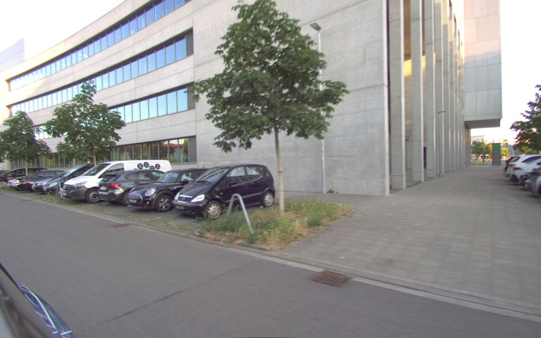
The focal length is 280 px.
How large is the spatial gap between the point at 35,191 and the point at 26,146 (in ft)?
32.3

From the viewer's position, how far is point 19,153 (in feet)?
71.4

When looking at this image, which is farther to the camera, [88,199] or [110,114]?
[110,114]

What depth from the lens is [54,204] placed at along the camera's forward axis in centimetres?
1315

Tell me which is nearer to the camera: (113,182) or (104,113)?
(113,182)

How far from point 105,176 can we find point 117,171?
0.62 metres

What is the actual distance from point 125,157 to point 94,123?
12.9m

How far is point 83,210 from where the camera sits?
11.0 m

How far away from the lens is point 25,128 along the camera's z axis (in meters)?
22.8

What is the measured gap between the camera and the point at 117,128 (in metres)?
15.7

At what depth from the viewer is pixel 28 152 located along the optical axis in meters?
22.6

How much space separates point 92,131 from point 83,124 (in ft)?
1.74

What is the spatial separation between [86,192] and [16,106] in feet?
123

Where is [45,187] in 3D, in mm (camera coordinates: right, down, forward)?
(-12542, 1078, 15990)

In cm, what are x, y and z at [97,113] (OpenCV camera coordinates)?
(-913, -286, 1515)

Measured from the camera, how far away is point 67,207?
12.0m

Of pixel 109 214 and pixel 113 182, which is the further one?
pixel 113 182

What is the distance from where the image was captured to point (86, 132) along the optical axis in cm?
1503

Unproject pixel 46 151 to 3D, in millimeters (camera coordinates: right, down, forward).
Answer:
(-19830, -1450, 25329)

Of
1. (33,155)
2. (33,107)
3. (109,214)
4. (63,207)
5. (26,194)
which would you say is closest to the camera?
(109,214)

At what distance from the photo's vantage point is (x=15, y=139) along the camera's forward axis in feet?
77.0

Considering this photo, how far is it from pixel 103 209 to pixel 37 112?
1285 inches

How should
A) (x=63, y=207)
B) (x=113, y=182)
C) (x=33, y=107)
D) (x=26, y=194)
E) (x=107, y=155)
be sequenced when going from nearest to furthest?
(x=113, y=182) < (x=63, y=207) < (x=107, y=155) < (x=26, y=194) < (x=33, y=107)
